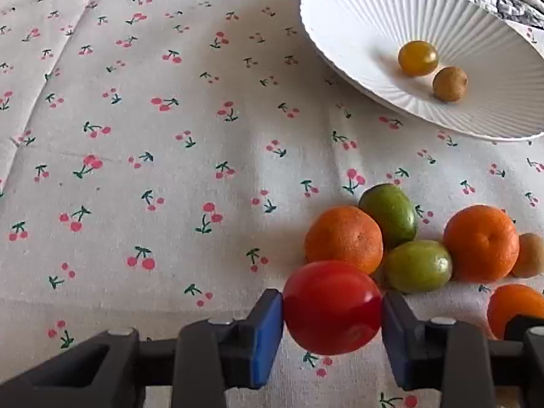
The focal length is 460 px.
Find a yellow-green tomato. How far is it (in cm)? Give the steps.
Pixel: (419, 266)
Edges: (415, 240), (420, 292)
Size in pixels = √((420 − 415)² + (292 − 240)²) = 52 px
Real size ≈ 2.6 cm
Depth = focal length × real size ÷ size in pixels = 460 × 2.6 ÷ 52 = 23.0 cm
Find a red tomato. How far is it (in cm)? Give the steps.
Pixel: (330, 300)
Edges: (332, 260), (332, 354)
Size in pixels = 354 − 260 = 94 px
Real size ≈ 3.2 cm
Depth = focal length × real size ÷ size in pixels = 460 × 3.2 ÷ 94 = 15.7 cm
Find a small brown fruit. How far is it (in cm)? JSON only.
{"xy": [450, 83], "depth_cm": 32.5}
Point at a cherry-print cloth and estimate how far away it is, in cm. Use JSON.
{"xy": [74, 160], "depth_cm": 23.0}
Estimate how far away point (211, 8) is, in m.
0.352
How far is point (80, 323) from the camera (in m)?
0.176
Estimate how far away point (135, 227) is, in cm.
21.6
